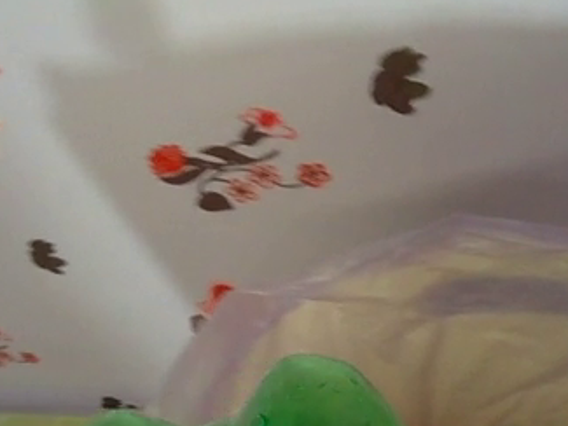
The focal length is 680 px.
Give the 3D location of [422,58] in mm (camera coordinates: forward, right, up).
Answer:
(372, 73, 82)

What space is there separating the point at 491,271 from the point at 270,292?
105 millimetres

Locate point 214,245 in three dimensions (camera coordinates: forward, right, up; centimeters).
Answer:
(50.9, -5.3, -2.5)

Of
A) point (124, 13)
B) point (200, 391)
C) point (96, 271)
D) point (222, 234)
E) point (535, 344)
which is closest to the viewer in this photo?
point (200, 391)

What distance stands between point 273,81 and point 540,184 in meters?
0.17

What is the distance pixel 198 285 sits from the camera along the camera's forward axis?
54.7 cm

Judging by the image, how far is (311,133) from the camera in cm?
42.0

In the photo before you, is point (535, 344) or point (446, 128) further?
point (446, 128)

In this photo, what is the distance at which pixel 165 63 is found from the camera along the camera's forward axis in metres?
0.41

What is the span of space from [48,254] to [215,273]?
145 mm

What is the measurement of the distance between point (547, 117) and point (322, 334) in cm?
17.4

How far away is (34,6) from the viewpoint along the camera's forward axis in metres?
0.40

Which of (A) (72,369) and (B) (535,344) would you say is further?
(A) (72,369)

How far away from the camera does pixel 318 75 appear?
0.39 m

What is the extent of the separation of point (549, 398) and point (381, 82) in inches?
7.82

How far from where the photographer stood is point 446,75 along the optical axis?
37.6 cm

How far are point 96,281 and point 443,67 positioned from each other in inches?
13.44

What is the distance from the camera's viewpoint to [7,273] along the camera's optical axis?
588mm

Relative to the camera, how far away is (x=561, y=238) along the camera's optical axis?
0.29m

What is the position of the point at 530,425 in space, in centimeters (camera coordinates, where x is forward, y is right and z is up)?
(39.6, 14.5, -12.5)

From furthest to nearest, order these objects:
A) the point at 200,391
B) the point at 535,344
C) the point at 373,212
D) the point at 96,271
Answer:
the point at 96,271 → the point at 373,212 → the point at 535,344 → the point at 200,391

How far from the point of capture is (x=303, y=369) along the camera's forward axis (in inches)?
3.47

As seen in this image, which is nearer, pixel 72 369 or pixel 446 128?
pixel 446 128
